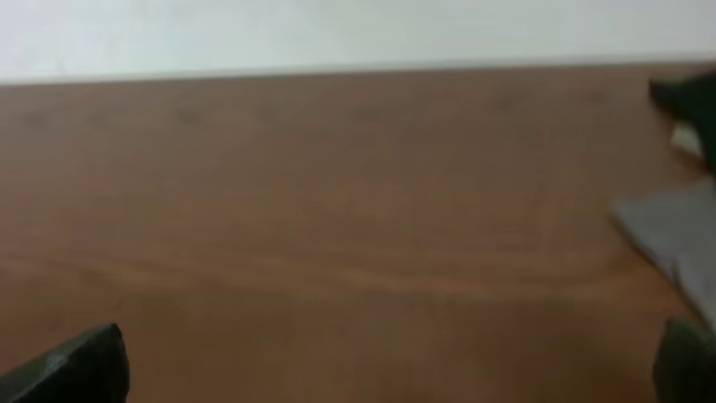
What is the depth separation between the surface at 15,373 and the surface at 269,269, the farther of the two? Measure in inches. 11.3
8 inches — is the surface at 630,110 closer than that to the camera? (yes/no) no
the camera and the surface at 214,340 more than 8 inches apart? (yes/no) yes
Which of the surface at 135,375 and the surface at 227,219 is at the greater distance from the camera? surface at 227,219
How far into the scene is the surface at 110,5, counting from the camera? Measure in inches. 24.6
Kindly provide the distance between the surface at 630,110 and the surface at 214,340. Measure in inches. 15.5
